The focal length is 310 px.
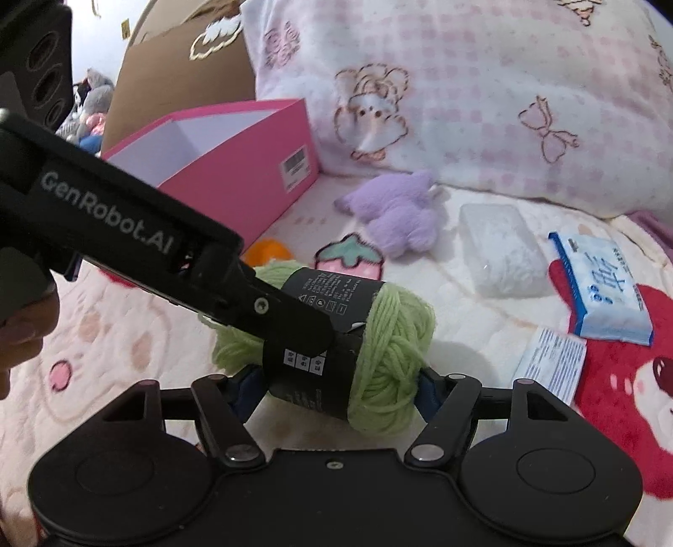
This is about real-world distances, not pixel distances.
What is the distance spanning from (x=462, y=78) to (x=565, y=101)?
122 mm

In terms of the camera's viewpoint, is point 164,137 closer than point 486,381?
No

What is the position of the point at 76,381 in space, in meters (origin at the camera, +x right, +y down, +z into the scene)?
(-0.228, 0.079, 0.199)

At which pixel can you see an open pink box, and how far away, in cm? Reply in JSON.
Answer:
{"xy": [236, 185], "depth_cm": 25.9}

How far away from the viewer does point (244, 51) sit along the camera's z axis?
0.408 metres

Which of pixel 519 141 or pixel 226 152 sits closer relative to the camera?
pixel 226 152

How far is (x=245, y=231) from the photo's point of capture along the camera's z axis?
0.954 feet

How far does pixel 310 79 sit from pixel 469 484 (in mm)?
438

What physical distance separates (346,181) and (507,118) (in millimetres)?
205

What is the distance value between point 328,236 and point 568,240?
233 mm

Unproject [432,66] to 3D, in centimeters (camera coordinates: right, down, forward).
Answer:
(11.4, -26.3, 28.3)

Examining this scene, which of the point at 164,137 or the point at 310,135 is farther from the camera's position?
the point at 164,137

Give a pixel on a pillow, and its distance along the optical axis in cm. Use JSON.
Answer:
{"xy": [463, 105], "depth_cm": 28.0}

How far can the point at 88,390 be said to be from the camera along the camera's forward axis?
0.632 ft

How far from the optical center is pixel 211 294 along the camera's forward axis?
7.1cm

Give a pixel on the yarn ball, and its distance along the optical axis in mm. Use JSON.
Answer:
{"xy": [391, 337], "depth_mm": 116}

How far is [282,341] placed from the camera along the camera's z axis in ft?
0.345

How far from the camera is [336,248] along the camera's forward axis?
28.3cm

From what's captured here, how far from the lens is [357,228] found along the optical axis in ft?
0.975

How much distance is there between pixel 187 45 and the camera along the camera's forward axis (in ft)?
1.480
